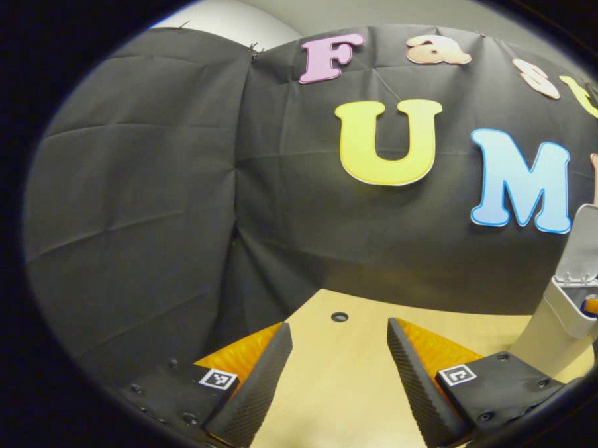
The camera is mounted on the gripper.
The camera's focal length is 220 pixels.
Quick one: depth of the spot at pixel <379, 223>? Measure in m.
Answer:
0.647 m
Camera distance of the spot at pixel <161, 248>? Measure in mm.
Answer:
653 mm
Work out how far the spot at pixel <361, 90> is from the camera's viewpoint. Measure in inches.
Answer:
23.5 in
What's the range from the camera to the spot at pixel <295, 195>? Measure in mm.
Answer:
819 mm
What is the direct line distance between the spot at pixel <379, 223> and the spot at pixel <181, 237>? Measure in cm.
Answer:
72.1 cm
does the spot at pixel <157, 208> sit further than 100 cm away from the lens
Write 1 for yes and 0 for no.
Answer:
0
